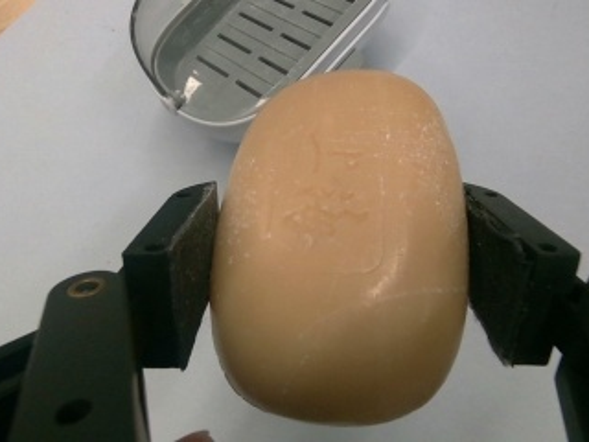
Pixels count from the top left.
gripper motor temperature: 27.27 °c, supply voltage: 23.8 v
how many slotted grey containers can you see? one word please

one

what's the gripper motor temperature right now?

the gripper motor is at 27.27 °c.

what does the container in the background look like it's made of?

plastic, by the look of it

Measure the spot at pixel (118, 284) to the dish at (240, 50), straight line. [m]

0.158

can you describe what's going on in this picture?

a gripper with dark jaws is holding a smooth, rounded tan object that looks like a bar of soap. behind it, a grey container with a slotted insert sits on a pale surface.

